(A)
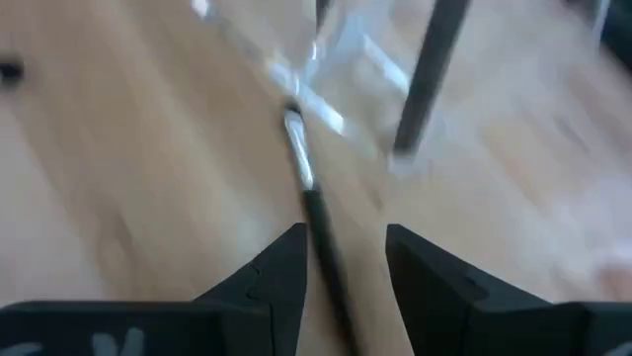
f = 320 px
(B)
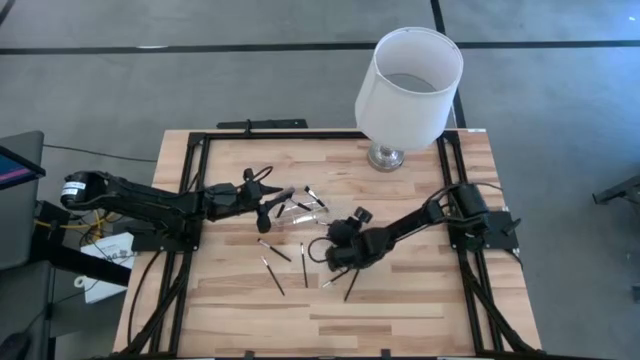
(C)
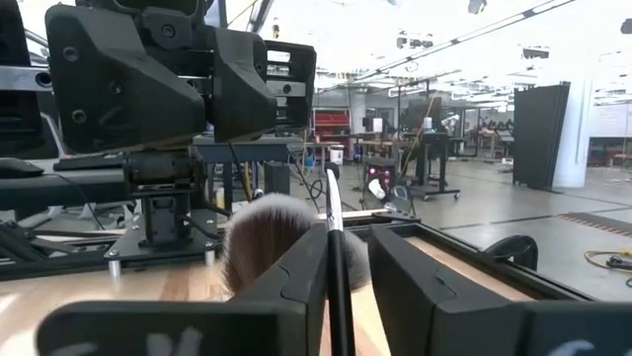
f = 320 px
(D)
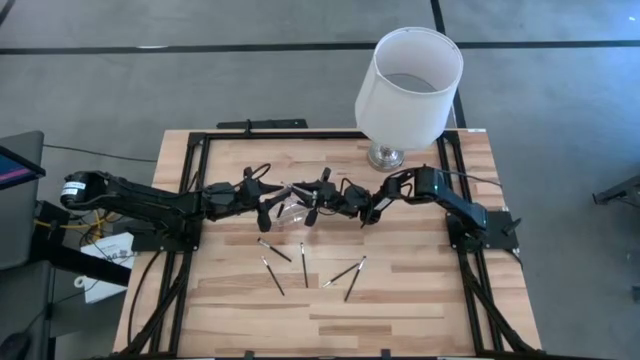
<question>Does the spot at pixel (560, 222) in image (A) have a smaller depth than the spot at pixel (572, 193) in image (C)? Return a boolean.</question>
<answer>true</answer>
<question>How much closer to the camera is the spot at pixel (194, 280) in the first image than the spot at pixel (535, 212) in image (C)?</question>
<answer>365.2 cm</answer>
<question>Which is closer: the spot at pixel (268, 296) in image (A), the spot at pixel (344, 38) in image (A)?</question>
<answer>the spot at pixel (268, 296) in image (A)</answer>
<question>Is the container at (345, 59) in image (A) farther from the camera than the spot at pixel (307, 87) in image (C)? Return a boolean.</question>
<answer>false</answer>
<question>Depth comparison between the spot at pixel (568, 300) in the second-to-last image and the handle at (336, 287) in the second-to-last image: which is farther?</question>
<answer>the spot at pixel (568, 300) in the second-to-last image</answer>
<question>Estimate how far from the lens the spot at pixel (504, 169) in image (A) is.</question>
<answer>approx. 16.9 cm</answer>
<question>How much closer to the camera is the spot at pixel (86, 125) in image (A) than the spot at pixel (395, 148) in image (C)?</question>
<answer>434.4 cm</answer>
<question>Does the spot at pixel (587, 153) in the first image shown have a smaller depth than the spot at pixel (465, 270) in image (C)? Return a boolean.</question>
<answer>true</answer>
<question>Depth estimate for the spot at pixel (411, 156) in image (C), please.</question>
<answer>approx. 449.9 cm</answer>
